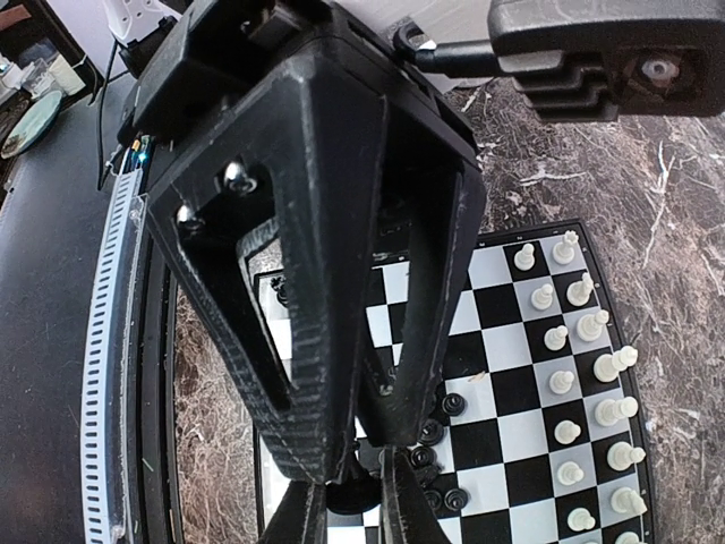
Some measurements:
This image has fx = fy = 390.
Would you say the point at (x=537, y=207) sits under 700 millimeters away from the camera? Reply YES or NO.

YES.

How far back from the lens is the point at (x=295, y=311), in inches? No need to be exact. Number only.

3

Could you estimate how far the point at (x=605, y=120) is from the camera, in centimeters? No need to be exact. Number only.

7

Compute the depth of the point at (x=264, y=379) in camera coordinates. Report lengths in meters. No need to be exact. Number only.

0.08

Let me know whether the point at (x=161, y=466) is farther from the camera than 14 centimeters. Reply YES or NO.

YES.

